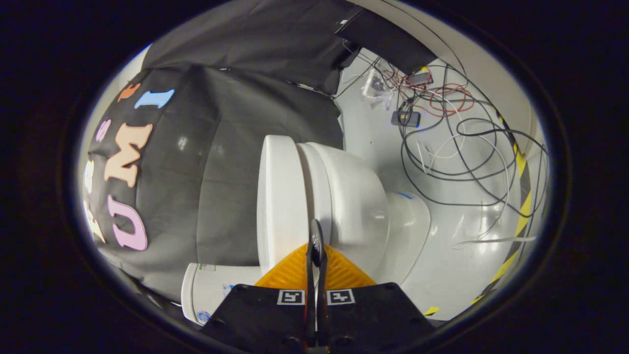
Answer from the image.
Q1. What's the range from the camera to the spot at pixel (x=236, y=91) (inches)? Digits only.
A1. 27.1

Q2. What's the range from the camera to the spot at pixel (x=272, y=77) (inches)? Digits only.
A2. 30.4

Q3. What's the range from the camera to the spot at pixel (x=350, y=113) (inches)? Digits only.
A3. 30.1

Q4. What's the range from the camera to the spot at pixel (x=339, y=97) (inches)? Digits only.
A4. 35.4

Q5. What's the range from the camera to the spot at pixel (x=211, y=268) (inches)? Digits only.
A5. 15.7

